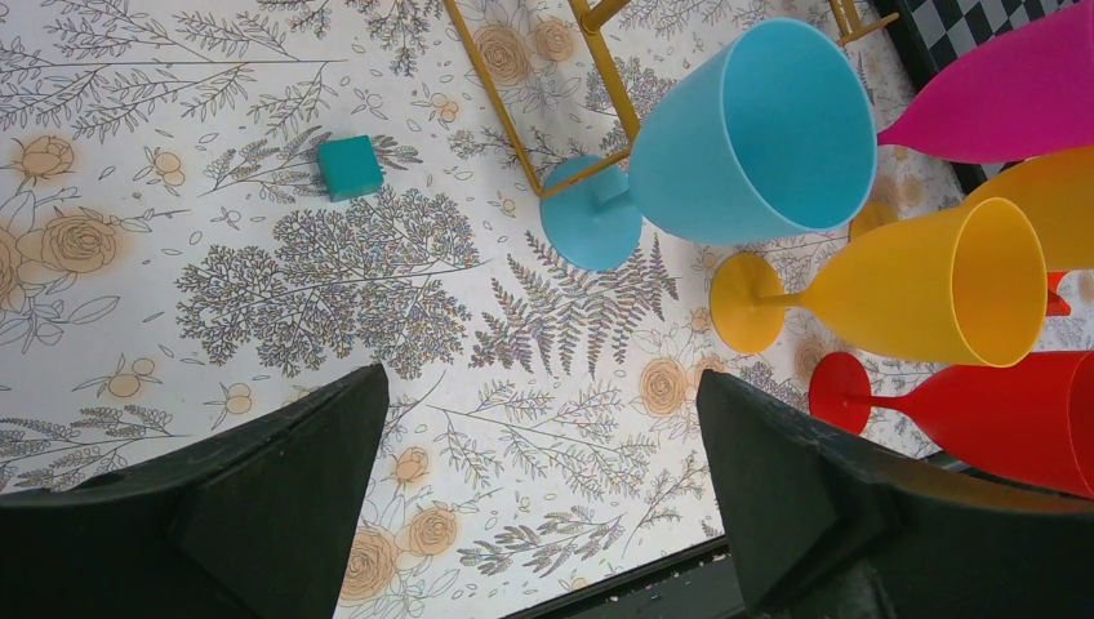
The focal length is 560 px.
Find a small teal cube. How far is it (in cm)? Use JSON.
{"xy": [347, 157], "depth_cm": 27.5}
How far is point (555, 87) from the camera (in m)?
0.354
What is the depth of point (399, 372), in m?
0.305
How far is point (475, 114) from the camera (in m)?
0.331
